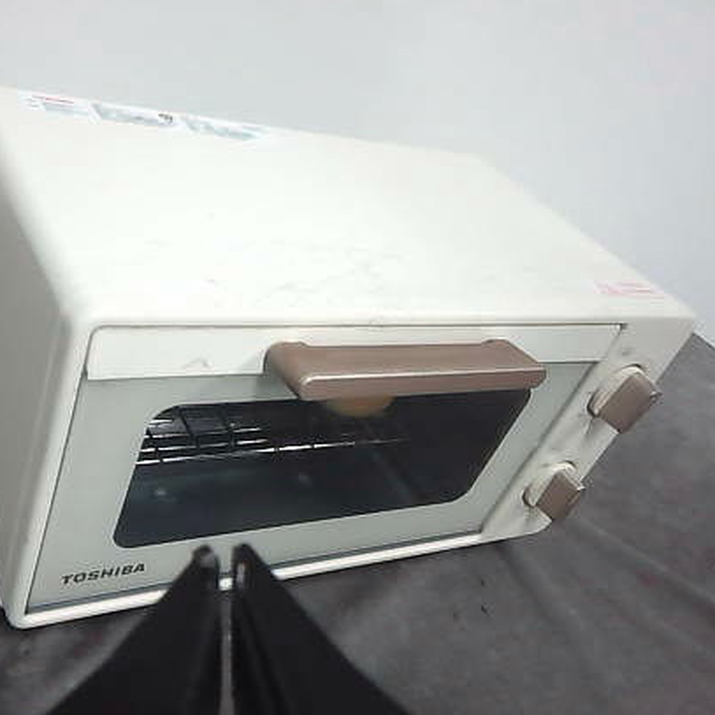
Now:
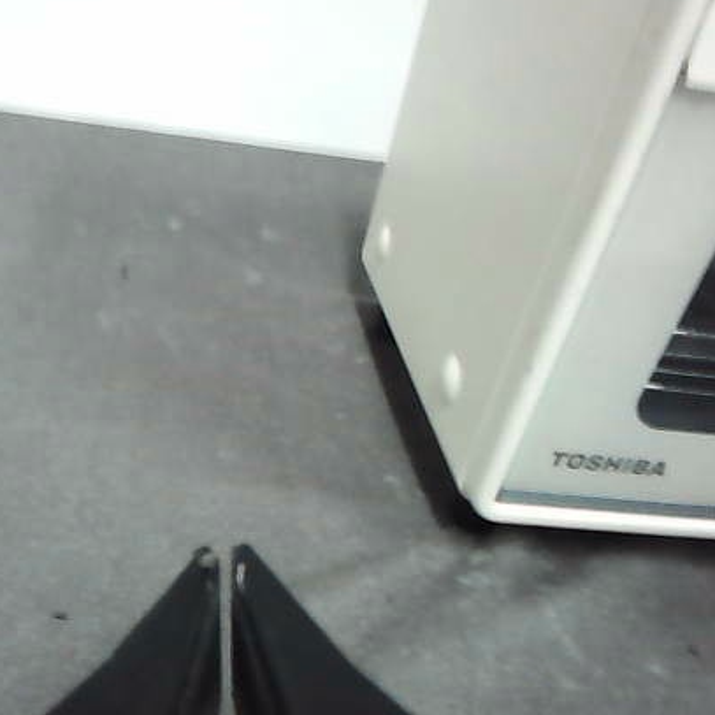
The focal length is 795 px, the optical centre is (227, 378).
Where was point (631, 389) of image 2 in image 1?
[106, 531]
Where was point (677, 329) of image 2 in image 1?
[128, 494]
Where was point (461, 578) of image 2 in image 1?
[8, 671]
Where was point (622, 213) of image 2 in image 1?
[67, 447]
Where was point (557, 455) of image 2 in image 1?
[65, 578]
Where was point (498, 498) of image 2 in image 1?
[25, 612]
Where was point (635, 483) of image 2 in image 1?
[125, 579]
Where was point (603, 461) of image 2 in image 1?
[99, 573]
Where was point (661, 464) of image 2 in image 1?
[141, 565]
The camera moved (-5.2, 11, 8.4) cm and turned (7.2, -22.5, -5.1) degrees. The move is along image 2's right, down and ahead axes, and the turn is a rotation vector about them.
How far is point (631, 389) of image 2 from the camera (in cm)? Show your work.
Match in image 1: (106, 531)
Lens distortion: small
Without the rotation = (106, 531) rotated by (-7.2, 22.5, 5.1) degrees = (405, 644)
Disparity in y = 644 - 389 = 255 px
Pixels from centre = 644 - 378 = 266 px
Depth = (focal length * move down - pixels from centre * move ahead) / disparity = (795 * 11 - 266 * 8.4) / 255 = (8745 - 2234.4) / 255 = 6510.6 / 255 = 25.5 cm
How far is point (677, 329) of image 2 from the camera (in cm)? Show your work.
Match in image 1: (128, 494)
Lens distortion: small
Without the rotation = (128, 494) rotated by (-7.2, 22.5, 5.1) degrees = (432, 609)
Disparity in y = 609 - 329 = 280 px
Pixels from centre = 609 - 378 = 231 px
Depth = (focal length * move down - pixels from centre * move ahead) / disparity = (795 * 11 - 231 * 8.4) / 280 = (8745 - 1940.4) / 280 = 6804.6 / 280 = 24.3 cm
